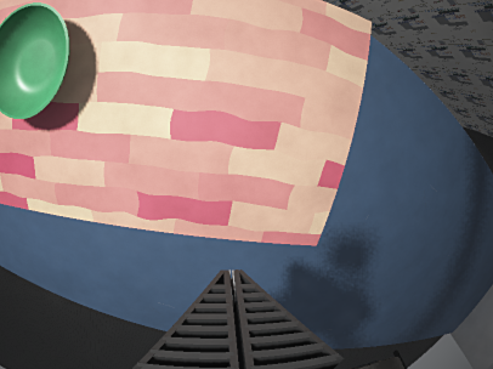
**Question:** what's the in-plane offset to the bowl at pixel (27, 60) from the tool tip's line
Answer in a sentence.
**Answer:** To point right at the bowl, I need to shift 8.5in left and 5.6in up.

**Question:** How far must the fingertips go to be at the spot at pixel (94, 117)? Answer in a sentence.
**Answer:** The spot at pixel (94, 117) is located 8.2in from the end effector's fingertips.

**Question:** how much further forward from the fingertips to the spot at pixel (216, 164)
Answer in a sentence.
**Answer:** Only counting the approach direction, the spot at pixel (216, 164) is forward of the fingertip plane by 5.8in.

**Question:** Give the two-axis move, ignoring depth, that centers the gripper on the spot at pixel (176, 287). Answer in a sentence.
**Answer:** Before approaching the spot at pixel (176, 287), the arm must first move 2.3in left and 6.6in down.

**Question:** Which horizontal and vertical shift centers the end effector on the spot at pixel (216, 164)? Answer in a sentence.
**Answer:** Lining the jaws up with the spot at pixel (216, 164) requires a translation of 0.2in left and 0.3in up.

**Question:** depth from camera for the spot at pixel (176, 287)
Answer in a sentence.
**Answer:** Looking through the camera, the spot at pixel (176, 287) is about 12.7in away.

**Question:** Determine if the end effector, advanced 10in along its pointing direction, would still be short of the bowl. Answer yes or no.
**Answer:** no

